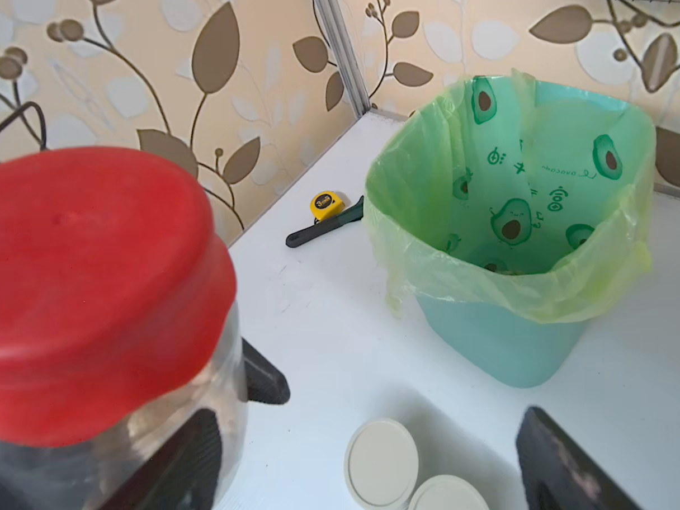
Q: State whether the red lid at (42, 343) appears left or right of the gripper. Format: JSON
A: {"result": "left"}
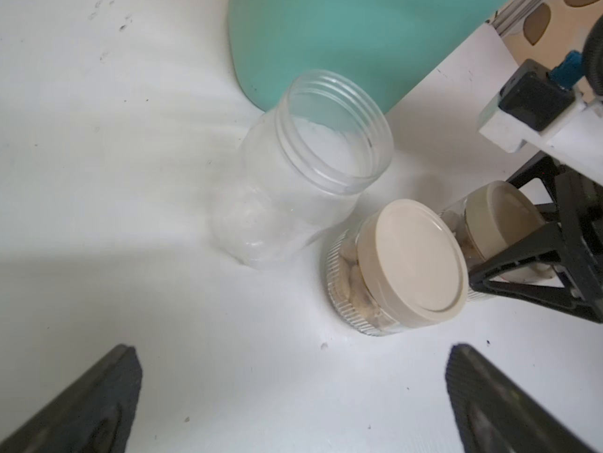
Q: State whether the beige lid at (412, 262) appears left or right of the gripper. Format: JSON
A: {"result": "right"}
